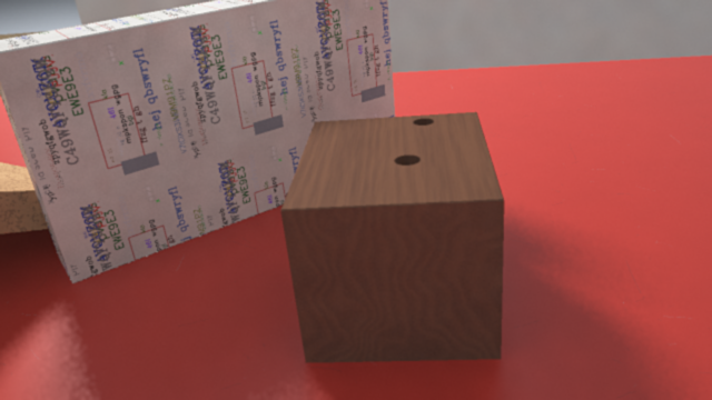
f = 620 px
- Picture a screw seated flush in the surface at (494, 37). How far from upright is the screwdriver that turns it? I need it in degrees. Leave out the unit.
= 90
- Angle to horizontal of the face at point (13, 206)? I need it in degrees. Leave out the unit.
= 90
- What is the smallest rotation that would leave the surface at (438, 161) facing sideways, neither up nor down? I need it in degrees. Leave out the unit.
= 90
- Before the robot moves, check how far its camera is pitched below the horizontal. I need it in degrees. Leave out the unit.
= 27
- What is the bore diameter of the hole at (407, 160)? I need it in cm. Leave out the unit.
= 1
